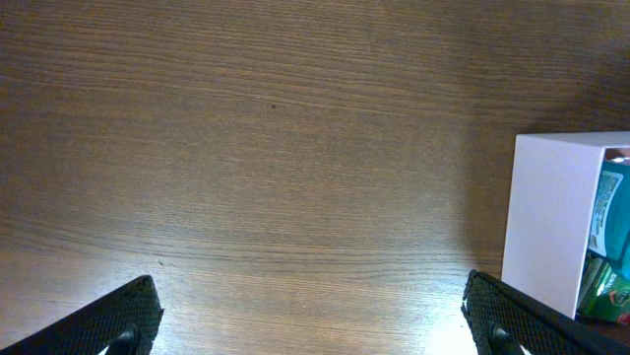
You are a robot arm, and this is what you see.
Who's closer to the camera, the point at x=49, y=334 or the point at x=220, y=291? It's the point at x=49, y=334.
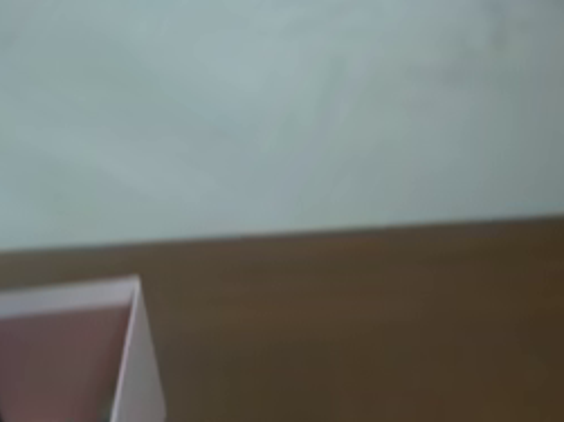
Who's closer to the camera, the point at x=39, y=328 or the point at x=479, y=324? It's the point at x=39, y=328.
